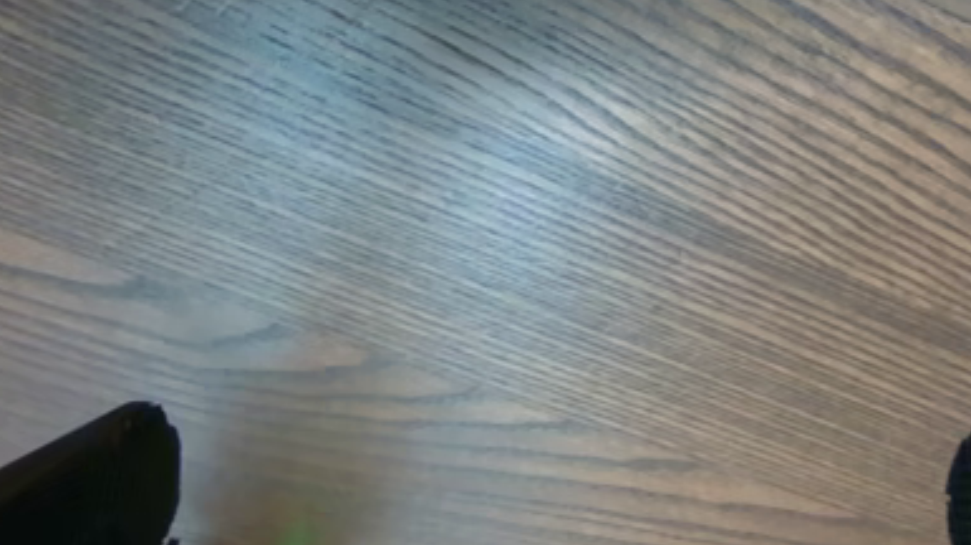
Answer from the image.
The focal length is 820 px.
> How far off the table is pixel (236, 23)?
0.0 cm
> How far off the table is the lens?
16.1 cm
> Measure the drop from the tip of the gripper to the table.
10.4 cm
